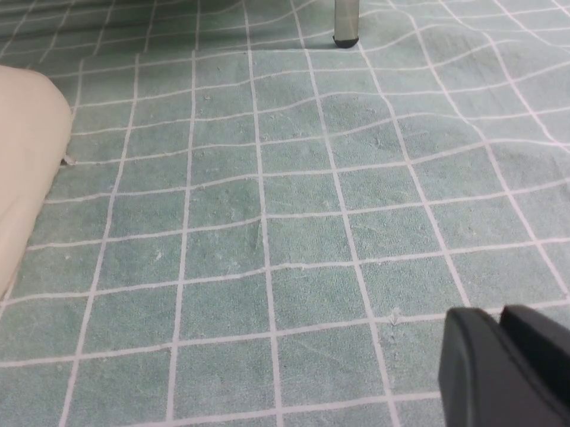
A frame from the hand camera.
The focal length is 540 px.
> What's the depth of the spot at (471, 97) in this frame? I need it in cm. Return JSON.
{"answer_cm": 40.8}
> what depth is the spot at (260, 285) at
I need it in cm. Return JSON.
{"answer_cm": 29.2}
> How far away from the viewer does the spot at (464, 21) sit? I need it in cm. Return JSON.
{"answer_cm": 50.8}
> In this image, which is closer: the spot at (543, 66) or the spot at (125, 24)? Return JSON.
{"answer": "spot at (543, 66)"}
